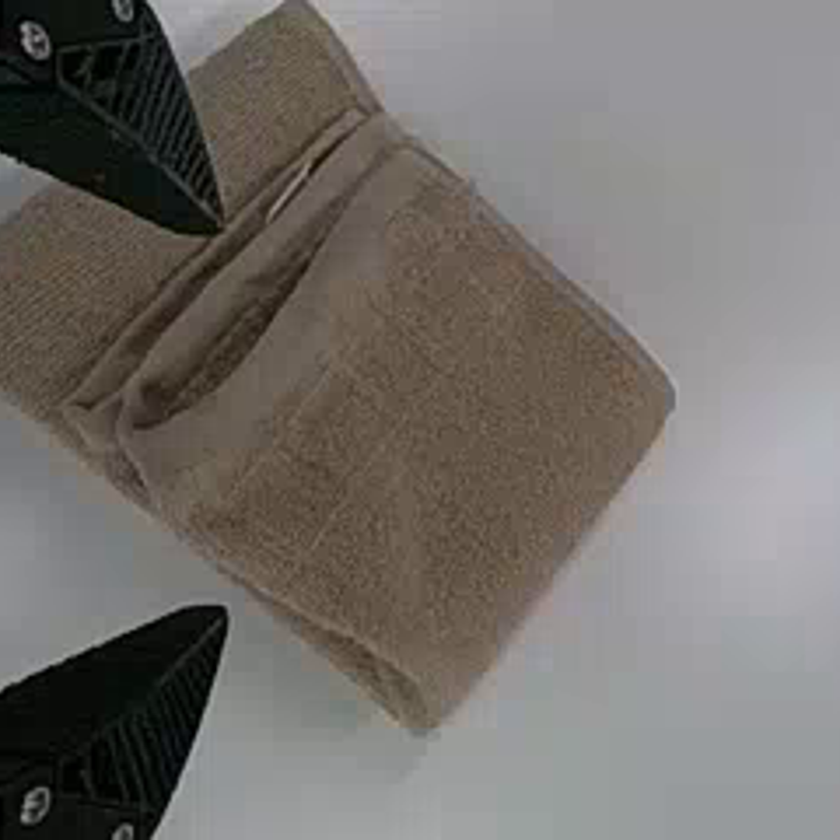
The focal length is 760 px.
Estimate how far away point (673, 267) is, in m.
0.368
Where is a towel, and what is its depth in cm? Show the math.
Pixel: (334, 376)
Opposite edges: (161, 524), (486, 199)
Apparent size = √((486 − 161)² + (524 − 199)²) = 460 px
Real size ≈ 16.8 cm
Depth = focal length × real size / apparent size = 760 × 16.8 / 460 = 27.8 cm
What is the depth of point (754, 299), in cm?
38.8
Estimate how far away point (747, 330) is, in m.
0.385
